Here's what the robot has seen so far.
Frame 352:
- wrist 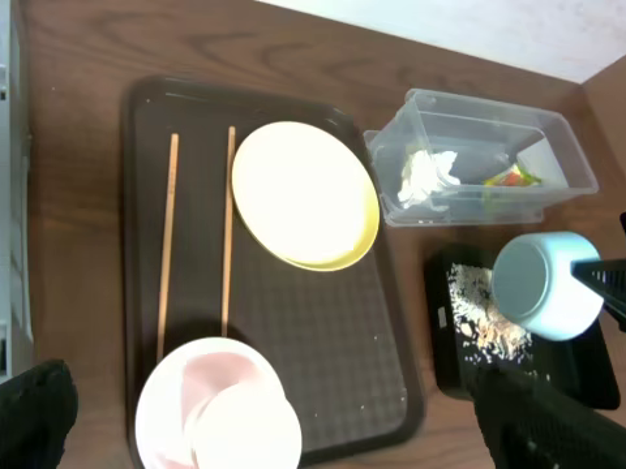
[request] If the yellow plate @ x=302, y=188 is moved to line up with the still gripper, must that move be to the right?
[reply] no
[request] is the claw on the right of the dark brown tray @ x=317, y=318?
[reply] no
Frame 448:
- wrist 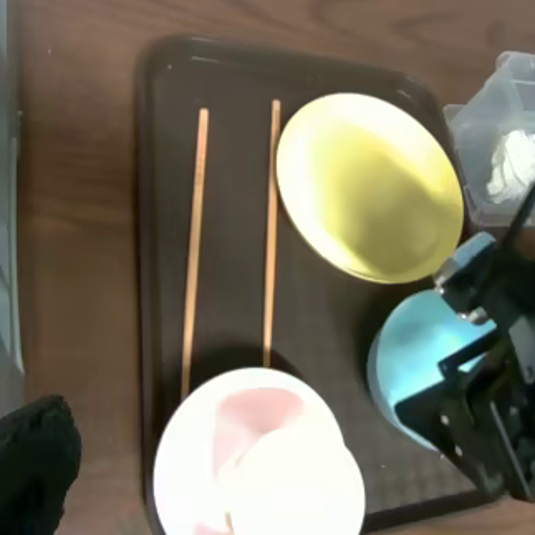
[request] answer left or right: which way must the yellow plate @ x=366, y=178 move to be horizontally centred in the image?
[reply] left
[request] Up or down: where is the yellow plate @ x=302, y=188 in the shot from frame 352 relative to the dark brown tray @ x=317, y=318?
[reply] up
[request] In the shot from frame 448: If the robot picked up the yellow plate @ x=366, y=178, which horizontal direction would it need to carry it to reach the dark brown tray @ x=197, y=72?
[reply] left
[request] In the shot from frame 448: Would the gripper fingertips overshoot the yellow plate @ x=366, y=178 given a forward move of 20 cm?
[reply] no
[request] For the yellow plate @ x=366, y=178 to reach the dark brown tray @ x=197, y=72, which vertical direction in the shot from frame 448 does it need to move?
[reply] up
